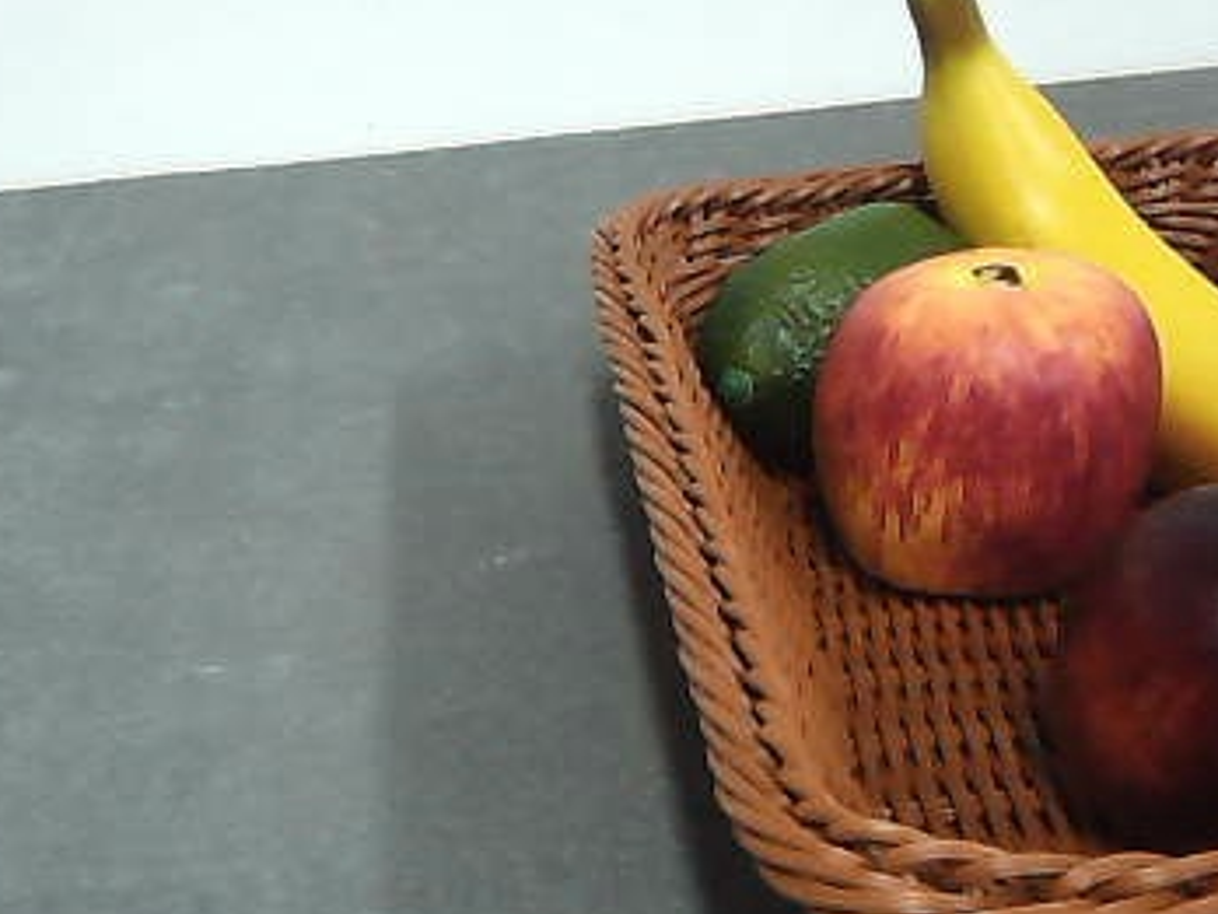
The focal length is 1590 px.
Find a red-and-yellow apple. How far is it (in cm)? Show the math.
Location: (992, 372)
Endpoints: (987, 250), (987, 593)
Apparent size = 593 − 250 = 343 px
True size ≈ 7.1 cm
Distance from the camera = focal length × true size ÷ apparent size = 1590 × 7.1 ÷ 343 = 32.9 cm
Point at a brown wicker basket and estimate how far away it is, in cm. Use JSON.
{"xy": [866, 712], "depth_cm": 31.9}
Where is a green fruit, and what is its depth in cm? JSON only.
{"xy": [764, 330], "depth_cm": 37.7}
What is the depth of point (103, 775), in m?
0.345
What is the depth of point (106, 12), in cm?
67.1
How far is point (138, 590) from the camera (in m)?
0.408
